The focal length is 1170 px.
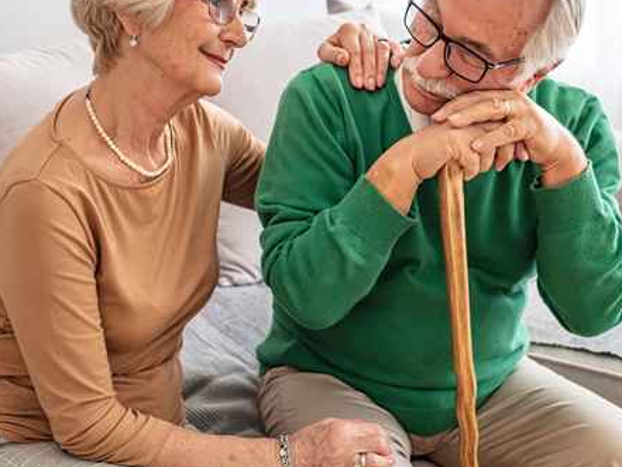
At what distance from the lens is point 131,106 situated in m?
1.47

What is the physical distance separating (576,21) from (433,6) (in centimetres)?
17

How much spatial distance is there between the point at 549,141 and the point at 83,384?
64 cm

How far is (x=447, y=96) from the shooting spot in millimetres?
1483

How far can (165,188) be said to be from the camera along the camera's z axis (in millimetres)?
1520

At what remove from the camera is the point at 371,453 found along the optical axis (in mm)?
1459

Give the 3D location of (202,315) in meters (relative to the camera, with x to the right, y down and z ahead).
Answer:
(-0.19, 0.15, 2.08)

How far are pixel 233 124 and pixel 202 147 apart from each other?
0.33 feet

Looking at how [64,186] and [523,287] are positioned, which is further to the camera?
[523,287]

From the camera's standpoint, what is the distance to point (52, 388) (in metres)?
1.38

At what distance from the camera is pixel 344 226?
4.68ft

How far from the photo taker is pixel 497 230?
1.60m

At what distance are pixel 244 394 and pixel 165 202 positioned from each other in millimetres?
414

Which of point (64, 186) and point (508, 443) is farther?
point (508, 443)

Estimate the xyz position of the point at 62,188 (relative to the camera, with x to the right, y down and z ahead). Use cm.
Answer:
(-29, -5, 137)

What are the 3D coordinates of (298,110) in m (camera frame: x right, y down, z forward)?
(-0.02, -0.16, 1.55)

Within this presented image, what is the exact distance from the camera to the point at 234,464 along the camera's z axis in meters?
1.44

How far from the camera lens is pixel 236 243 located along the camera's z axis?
222 cm

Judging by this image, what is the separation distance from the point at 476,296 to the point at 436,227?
12cm

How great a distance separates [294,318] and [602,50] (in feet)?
5.98
